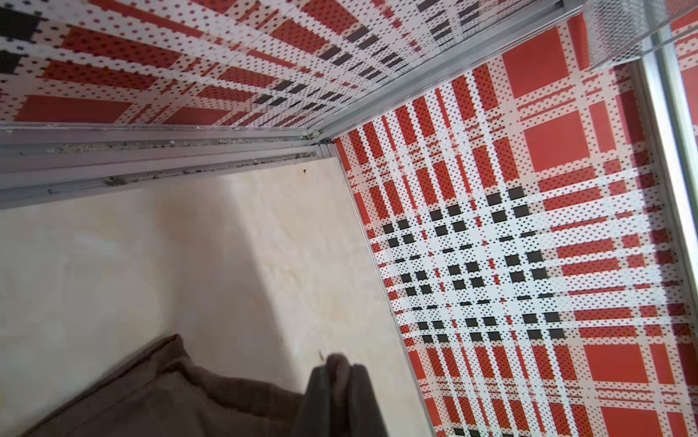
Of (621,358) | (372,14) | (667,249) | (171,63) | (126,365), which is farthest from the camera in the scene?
(621,358)

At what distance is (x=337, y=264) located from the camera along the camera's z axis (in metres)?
0.461

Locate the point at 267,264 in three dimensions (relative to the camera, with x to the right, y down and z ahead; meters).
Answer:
(-0.095, 0.050, 0.330)

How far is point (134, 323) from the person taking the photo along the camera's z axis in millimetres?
203

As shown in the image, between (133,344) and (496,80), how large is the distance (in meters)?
0.552

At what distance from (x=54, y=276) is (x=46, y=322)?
0.084ft

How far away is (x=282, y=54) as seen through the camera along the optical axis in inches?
10.65

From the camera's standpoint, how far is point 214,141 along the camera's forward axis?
0.370 m

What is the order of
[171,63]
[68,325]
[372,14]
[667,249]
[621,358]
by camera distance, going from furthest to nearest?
[621,358]
[667,249]
[372,14]
[171,63]
[68,325]

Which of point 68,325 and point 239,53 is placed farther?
point 239,53

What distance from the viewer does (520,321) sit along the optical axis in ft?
1.816

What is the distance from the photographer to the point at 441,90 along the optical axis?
50.1 centimetres

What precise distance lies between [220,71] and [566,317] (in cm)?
62.9

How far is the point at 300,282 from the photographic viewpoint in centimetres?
37.3

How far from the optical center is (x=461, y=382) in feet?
2.105

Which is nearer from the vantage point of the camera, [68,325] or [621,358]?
[68,325]

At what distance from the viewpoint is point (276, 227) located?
1.178 ft

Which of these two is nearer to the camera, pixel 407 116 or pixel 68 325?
pixel 68 325

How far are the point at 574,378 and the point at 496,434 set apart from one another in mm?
216

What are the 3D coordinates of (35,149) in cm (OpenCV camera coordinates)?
(-24.6, -5.1, 21.4)

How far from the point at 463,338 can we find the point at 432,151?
37.1 centimetres

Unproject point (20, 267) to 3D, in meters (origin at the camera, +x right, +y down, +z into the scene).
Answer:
(-0.194, 0.027, 0.160)

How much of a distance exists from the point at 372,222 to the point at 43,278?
1.700ft
